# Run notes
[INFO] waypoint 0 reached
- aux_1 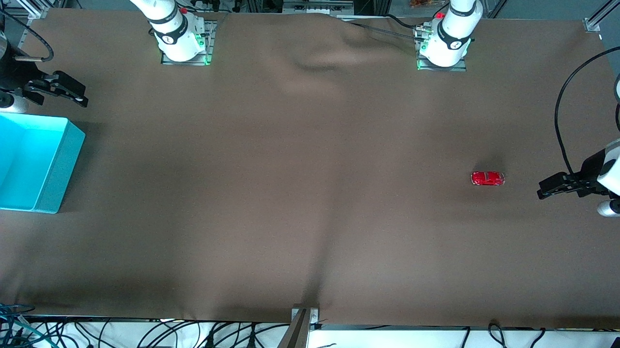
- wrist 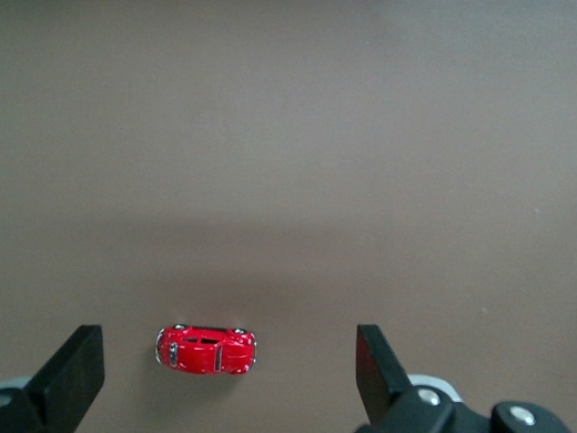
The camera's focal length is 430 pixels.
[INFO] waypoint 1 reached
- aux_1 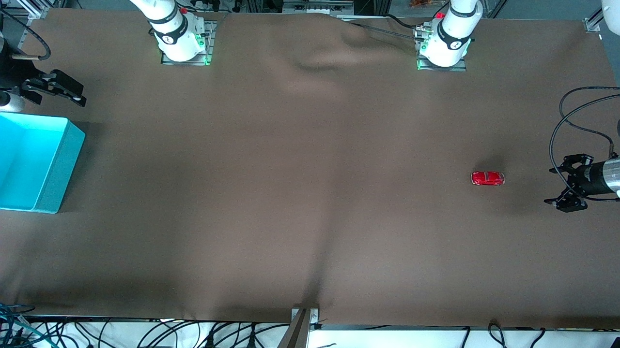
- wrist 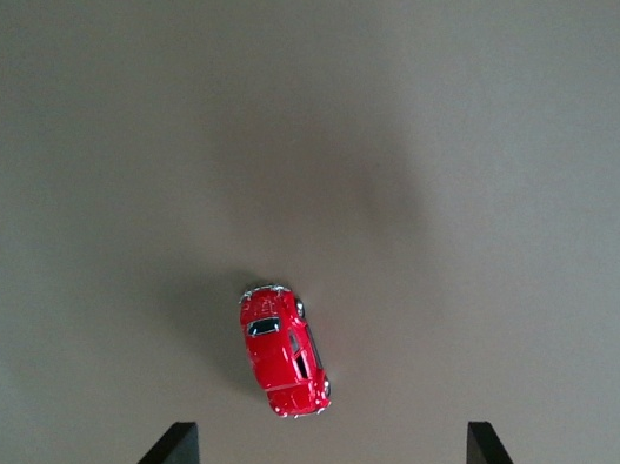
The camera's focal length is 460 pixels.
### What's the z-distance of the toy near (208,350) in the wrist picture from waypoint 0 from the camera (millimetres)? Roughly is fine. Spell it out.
Four hundred sixty-two millimetres

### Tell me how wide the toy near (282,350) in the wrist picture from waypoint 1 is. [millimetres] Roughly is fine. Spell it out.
Fifty millimetres

